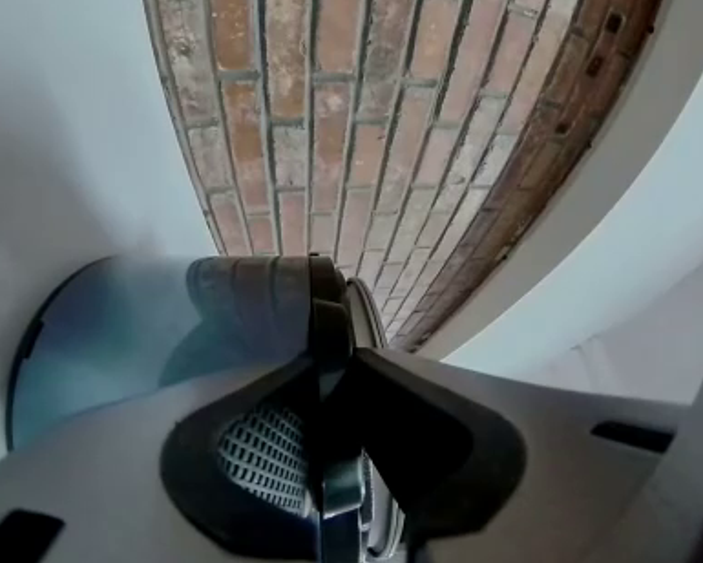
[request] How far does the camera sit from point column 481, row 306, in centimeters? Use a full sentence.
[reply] Relative to the camera, point column 481, row 306 sits at a depth of 77.5 centimeters.
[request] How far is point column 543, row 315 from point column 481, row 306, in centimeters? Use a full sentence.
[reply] The distance separating point column 543, row 315 and point column 481, row 306 is roughly 20.3 centimeters.
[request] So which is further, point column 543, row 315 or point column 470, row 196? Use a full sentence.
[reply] When point column 543, row 315 and point column 470, row 196 are compared by camera distance, the farther is point column 543, row 315.
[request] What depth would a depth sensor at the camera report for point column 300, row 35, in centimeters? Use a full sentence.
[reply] From the lens, point column 300, row 35 is about 21.7 centimeters away.
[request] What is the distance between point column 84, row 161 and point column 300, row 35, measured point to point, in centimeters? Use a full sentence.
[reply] The direct distance between point column 84, row 161 and point column 300, row 35 works out to 24.7 centimeters.
